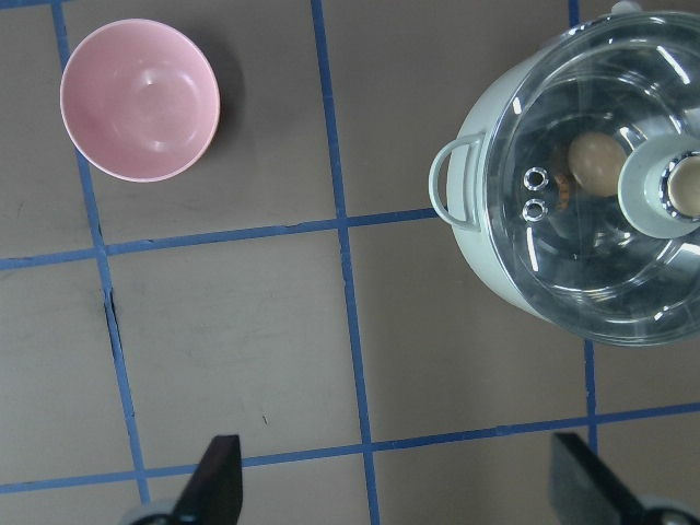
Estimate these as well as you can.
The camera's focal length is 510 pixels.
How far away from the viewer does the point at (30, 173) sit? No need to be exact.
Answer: 49cm
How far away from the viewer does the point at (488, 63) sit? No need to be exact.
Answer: 48cm
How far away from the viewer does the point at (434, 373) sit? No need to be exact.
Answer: 52cm
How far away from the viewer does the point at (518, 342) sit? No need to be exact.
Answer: 52cm
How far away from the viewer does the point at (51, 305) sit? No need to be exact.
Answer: 51cm
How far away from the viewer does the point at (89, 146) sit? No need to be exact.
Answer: 44cm
